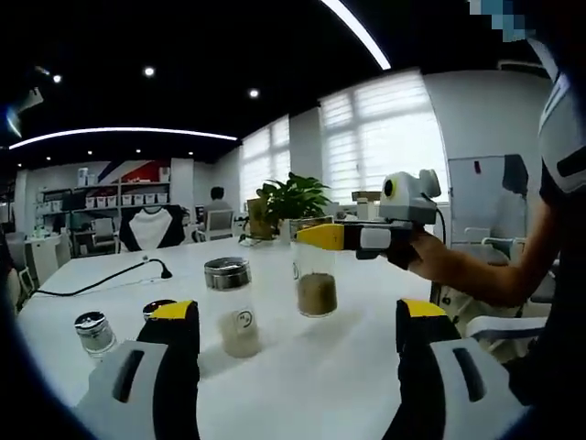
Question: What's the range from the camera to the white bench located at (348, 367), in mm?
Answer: 164 mm

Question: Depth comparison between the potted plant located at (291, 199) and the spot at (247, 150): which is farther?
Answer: the spot at (247, 150)

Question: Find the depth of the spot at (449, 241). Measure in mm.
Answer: 1554 mm

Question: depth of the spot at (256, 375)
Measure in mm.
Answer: 156 mm

